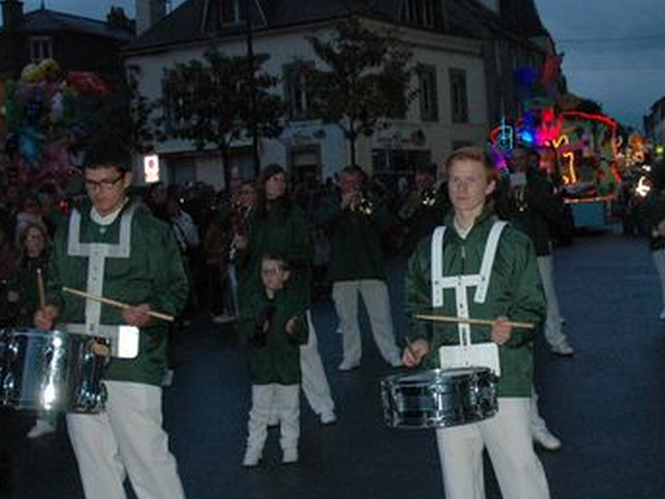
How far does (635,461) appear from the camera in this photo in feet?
23.9

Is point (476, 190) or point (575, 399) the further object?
point (575, 399)

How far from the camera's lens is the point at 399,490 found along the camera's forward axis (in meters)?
7.05

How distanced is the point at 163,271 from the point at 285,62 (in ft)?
133

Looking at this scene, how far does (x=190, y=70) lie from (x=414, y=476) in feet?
98.6

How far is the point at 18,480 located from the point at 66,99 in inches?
910

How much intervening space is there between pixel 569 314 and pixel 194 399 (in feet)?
20.6

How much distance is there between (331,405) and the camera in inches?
374

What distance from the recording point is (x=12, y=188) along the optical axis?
24163 millimetres

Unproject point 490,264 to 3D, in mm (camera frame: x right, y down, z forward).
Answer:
(683, 62, 4974)

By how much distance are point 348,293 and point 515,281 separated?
291 inches

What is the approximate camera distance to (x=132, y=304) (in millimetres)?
5593

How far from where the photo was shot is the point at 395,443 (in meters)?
8.38

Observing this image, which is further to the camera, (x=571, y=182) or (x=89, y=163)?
(x=571, y=182)

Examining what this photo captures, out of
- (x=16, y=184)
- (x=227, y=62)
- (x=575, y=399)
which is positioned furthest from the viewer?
(x=227, y=62)

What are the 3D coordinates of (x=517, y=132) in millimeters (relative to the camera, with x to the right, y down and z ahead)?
(6509, -4140, 40443)

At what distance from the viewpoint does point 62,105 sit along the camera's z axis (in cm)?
3019

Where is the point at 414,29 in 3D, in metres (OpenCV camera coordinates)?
(3.42, -9.09, 48.03)

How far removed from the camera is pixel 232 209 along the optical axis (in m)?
14.0

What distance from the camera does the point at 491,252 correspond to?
4.99 metres

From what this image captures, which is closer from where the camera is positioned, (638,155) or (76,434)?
(76,434)

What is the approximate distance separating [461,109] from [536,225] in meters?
40.3

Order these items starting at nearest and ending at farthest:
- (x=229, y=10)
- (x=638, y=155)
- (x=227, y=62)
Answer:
(x=227, y=62) < (x=229, y=10) < (x=638, y=155)
